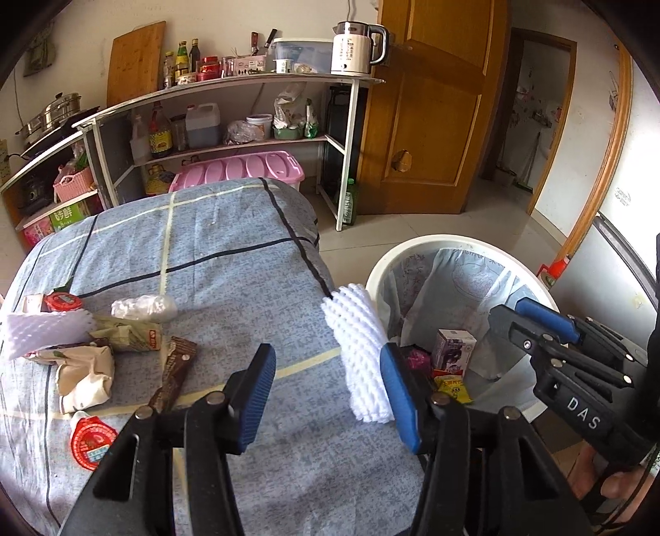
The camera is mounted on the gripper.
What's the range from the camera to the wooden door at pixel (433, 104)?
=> 0.919 metres
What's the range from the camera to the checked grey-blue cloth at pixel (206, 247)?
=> 0.274 metres
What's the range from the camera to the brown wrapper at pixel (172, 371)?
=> 0.161 metres
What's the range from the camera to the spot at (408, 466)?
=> 0.135 metres
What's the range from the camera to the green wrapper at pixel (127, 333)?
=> 0.160 metres
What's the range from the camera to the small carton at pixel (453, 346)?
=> 0.298 metres
